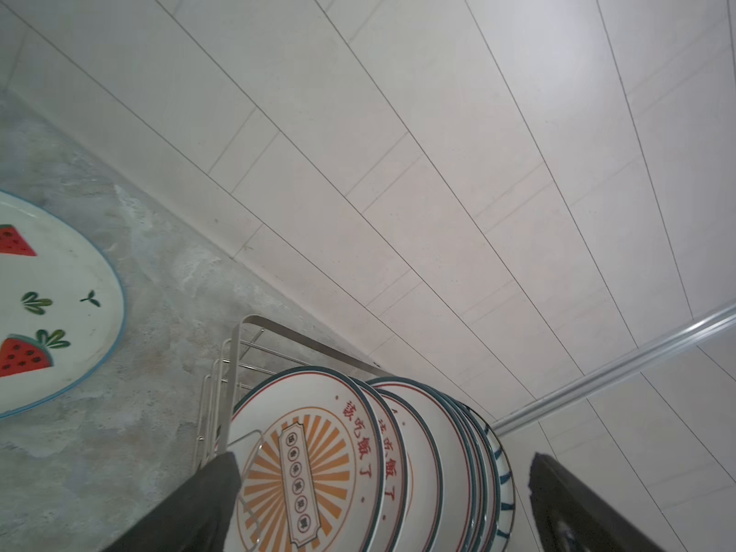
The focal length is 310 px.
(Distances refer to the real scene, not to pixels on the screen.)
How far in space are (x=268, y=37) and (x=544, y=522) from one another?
1.593 feet

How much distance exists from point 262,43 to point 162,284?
0.985ft

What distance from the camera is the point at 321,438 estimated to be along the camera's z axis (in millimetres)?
279

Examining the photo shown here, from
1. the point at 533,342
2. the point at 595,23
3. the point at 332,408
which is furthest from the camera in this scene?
the point at 533,342

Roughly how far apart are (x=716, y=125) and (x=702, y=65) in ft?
0.33

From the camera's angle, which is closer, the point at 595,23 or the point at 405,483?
the point at 405,483

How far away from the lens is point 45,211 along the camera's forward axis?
0.34 m

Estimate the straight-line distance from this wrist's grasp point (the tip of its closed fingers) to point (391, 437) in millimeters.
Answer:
186

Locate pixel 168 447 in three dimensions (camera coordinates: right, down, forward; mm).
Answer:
(-188, 152, 292)

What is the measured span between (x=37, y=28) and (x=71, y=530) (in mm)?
487

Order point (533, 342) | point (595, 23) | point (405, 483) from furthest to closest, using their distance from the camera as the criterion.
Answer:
point (533, 342)
point (595, 23)
point (405, 483)

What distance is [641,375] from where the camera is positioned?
69.9 centimetres

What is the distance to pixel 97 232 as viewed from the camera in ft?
1.22

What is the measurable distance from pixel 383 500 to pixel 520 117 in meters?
0.48

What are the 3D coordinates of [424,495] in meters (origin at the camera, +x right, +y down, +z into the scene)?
(0.057, 0.203, 0.290)

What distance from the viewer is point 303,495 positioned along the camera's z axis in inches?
10.05

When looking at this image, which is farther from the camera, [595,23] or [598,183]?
[598,183]

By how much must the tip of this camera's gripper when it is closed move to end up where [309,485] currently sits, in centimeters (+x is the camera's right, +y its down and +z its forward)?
(-5.3, 11.3, 16.7)

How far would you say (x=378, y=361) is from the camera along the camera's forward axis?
702 millimetres

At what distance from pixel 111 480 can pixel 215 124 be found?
1.290 ft

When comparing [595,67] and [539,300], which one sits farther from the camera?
[539,300]

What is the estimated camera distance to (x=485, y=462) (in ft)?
1.01

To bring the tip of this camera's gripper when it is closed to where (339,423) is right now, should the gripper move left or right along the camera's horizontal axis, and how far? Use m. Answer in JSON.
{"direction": "left", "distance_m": 0.029}

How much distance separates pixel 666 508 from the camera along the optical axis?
55.3 cm

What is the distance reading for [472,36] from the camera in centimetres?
39.6

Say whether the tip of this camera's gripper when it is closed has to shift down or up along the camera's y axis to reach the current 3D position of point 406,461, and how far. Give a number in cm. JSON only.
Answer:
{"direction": "down", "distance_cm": 9.1}

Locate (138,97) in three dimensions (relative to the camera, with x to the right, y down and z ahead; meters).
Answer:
(-0.291, -0.211, 0.421)
